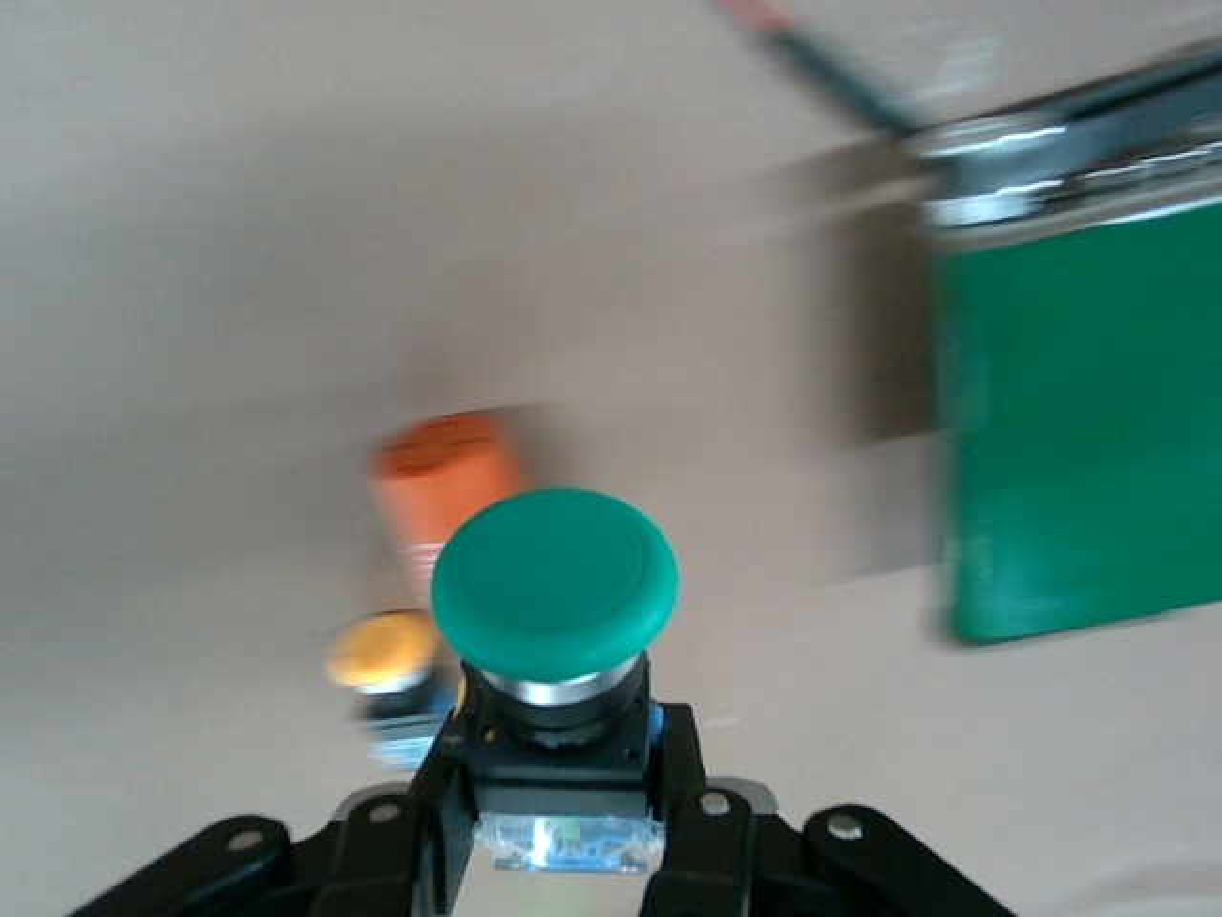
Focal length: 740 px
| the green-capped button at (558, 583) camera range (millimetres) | 112 |
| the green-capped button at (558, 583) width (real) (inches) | 1.5 |
